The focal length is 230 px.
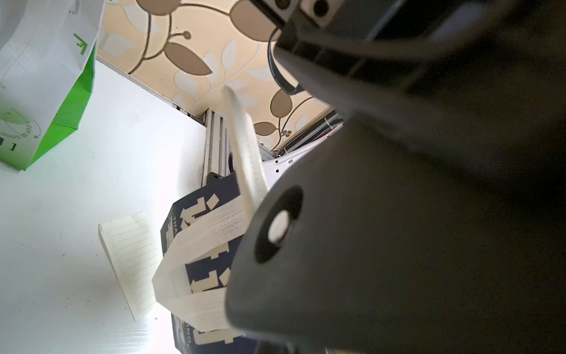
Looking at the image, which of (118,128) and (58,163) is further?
(118,128)

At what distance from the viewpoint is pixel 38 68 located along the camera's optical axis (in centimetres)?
23.7

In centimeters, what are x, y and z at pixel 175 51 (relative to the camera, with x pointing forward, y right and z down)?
(53.9, -25.3, -27.7)

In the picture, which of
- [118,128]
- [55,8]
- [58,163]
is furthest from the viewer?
[118,128]

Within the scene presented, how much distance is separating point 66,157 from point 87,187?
0.166 ft

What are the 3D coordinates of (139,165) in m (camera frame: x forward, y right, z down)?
(0.426, -0.263, -0.021)

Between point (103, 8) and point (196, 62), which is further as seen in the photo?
point (196, 62)

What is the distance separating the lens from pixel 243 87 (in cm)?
63.3

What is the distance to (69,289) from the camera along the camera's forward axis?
0.285 meters

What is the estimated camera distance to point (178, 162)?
1.620ft

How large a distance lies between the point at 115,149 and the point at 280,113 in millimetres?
446

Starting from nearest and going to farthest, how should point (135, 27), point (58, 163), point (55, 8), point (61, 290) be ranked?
1. point (55, 8)
2. point (61, 290)
3. point (58, 163)
4. point (135, 27)

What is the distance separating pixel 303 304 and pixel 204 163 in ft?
1.767

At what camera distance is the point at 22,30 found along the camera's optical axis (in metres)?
0.218

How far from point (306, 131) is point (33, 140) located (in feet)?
2.050

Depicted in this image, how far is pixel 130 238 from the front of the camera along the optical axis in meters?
0.359

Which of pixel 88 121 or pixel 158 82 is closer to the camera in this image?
pixel 88 121

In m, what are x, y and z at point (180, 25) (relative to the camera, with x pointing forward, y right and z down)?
(0.503, -0.225, -0.311)

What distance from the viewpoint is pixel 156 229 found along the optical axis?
1.294 feet

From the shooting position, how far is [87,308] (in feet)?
0.947

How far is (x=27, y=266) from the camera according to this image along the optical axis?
26.9 centimetres

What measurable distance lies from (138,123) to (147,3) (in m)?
0.230

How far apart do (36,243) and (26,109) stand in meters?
0.148
